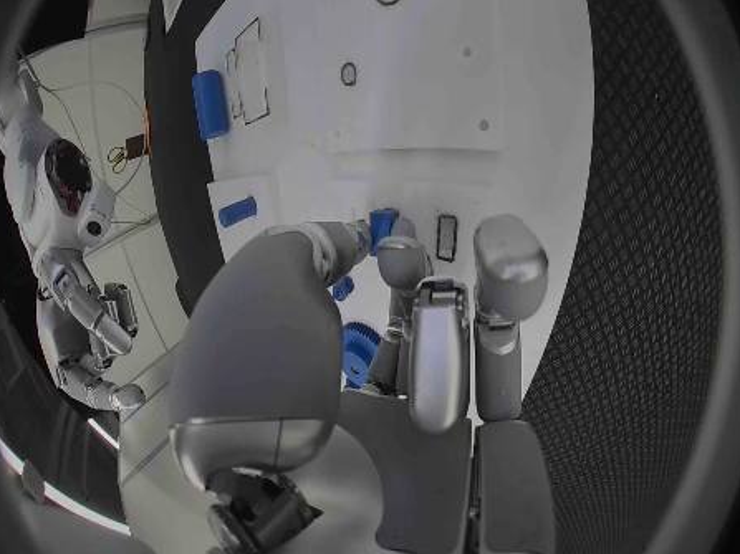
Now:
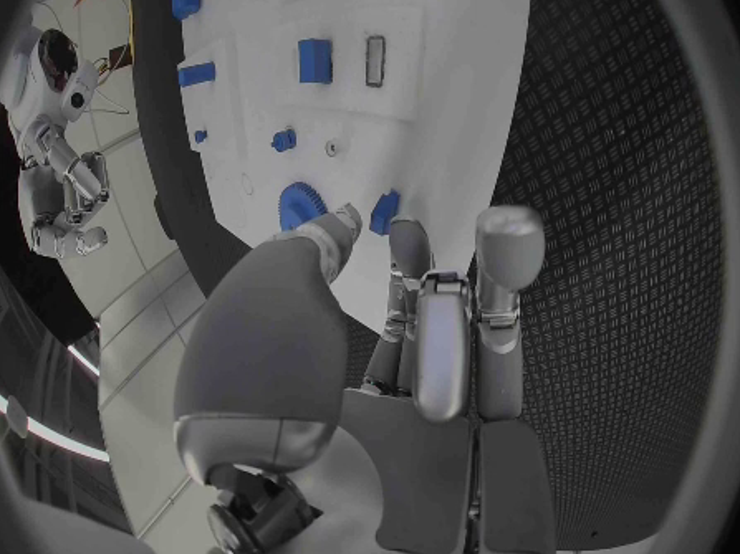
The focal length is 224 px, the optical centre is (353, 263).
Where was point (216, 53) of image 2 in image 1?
[255, 188]
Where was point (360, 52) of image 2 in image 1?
[430, 228]
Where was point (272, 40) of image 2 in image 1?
[324, 191]
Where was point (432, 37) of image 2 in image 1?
[500, 215]
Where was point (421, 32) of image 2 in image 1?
[492, 215]
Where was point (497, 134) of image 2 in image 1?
[552, 295]
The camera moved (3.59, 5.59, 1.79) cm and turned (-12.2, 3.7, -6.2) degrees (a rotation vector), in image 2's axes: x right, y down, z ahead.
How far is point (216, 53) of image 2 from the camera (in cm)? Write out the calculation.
Match in image 1: (255, 188)
Lens distortion: too large to triangulate
Depth: about 15.5 cm
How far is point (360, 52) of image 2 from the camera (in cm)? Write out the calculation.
Match in image 1: (430, 228)
Lens distortion: too large to triangulate
Depth: about 10.4 cm
